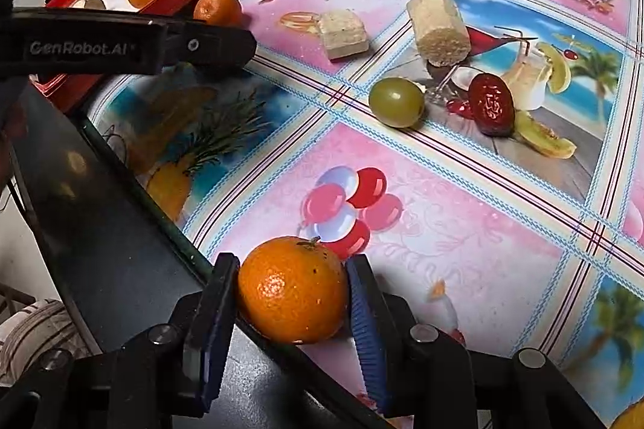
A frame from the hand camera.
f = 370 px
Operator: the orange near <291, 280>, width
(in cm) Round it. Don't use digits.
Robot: three centimetres
